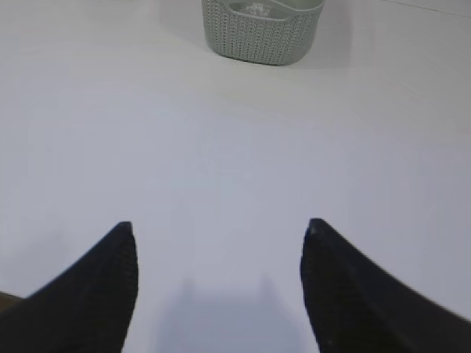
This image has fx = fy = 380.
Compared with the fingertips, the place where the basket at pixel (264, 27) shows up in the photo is higher.
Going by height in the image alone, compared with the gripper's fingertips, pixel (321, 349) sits lower.
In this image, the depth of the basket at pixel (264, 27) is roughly 45.2 centimetres.
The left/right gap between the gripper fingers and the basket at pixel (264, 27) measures 6.0 centimetres right.
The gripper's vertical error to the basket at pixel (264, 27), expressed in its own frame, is 1.7 centimetres up.
